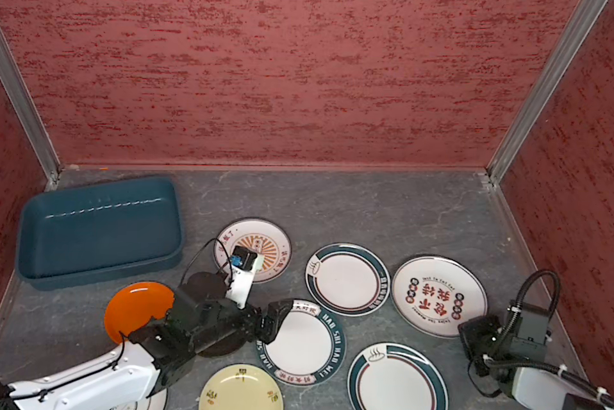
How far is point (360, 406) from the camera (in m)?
0.843
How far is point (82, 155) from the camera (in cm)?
126.5
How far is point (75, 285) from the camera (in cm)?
98.7
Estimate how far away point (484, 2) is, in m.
0.938
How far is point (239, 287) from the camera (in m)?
0.728
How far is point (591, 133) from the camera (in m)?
0.945
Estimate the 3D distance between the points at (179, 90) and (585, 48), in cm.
88.0
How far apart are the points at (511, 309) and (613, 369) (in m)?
0.325
